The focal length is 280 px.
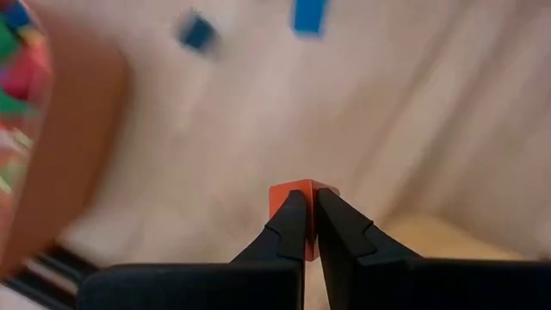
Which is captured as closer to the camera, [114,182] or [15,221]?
[15,221]

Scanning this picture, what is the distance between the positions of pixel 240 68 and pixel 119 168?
0.188 meters

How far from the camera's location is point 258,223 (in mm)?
322

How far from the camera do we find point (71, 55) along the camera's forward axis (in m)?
0.206

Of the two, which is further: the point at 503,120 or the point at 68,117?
the point at 503,120

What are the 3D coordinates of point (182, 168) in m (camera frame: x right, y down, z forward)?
(-0.110, 0.012, 0.321)

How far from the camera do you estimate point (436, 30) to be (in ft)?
0.871

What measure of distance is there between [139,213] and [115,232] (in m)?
0.044

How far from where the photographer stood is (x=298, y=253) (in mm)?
62

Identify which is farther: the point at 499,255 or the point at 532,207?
the point at 532,207

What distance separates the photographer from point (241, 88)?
298mm

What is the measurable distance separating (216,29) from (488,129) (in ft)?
0.966

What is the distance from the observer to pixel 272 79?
292mm

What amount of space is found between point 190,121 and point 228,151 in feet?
0.177

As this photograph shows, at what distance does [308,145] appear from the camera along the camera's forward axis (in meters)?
0.300

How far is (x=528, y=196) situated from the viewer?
28.3cm

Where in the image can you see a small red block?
[281, 195]

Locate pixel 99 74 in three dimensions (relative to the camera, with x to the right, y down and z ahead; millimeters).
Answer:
(-158, -74, 244)
